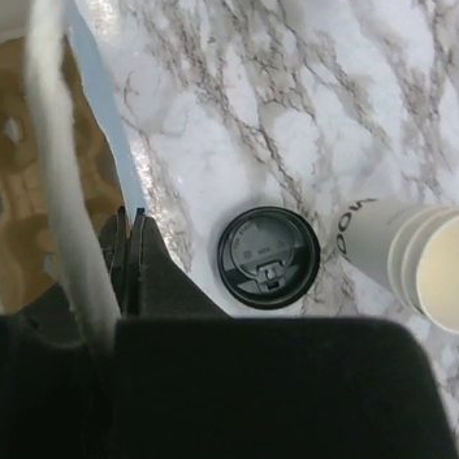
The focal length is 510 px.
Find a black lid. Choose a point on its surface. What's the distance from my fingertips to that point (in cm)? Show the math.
Where the fingertips would meet: pixel (133, 228), depth ≈ 14.9 cm
Black lid: pixel (268, 250), depth ≈ 46.4 cm
Forward = object depth - fingertip depth = 46.4 - 14.9 = 31.5 cm
Right of the fingertips ≈ 11.0 cm
Down from the fingertips ≈ 6.1 cm
Straight-line distance = sqrt(forward^2 + right^2 + down^2) = sqrt(31.5^2 + 11.0^2 + 6.1^2) = 33.9 cm
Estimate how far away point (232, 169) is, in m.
0.463
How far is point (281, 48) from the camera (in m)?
0.460
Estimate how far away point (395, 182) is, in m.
0.493
